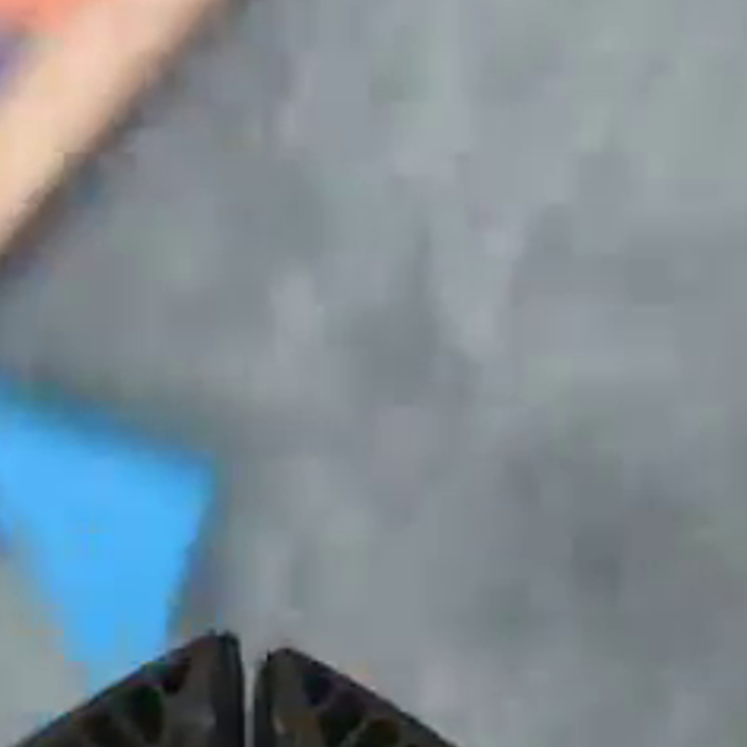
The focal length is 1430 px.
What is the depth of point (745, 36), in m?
0.161
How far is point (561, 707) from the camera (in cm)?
18.7
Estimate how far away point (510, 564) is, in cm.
17.9
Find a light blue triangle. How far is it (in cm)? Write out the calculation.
Location: (103, 507)
Endpoints: (2, 541), (150, 442)
Size in pixels = √((150 − 2)² + (541 − 442)²) = 178 px
True size ≈ 2.0 cm
Depth = focal length × true size ÷ size in pixels = 1430 × 2.0 ÷ 178 = 16.1 cm
